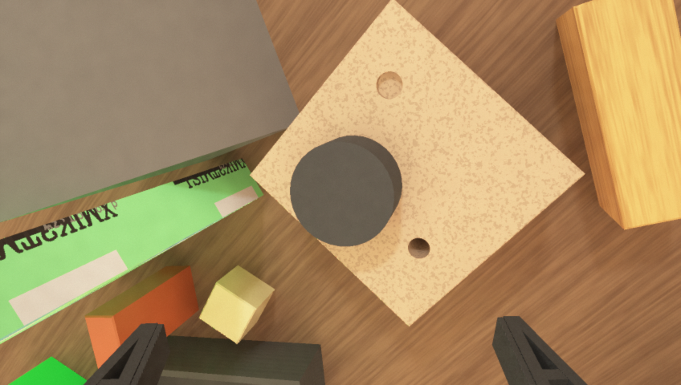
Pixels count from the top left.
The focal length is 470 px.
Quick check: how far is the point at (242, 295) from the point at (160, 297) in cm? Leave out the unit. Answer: 4.9
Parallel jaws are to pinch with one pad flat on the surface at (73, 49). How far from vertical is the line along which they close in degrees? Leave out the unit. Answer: 64
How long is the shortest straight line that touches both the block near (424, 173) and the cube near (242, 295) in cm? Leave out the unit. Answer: 8.1
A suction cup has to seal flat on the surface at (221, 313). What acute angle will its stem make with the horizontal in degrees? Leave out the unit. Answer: 90
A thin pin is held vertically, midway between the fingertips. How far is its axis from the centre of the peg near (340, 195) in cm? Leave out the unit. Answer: 2.7
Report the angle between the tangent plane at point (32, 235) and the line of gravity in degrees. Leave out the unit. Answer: 0
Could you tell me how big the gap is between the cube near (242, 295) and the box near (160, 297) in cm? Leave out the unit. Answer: 1.8
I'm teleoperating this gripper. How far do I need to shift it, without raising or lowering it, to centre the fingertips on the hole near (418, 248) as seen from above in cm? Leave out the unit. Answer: 1.5
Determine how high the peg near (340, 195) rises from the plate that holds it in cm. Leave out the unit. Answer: 2.0
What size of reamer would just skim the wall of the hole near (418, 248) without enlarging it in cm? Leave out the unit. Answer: 0.9
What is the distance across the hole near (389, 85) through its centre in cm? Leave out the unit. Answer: 1.0
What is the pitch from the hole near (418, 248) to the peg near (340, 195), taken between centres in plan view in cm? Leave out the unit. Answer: 3.6
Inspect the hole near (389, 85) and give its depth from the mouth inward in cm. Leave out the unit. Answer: 0.3
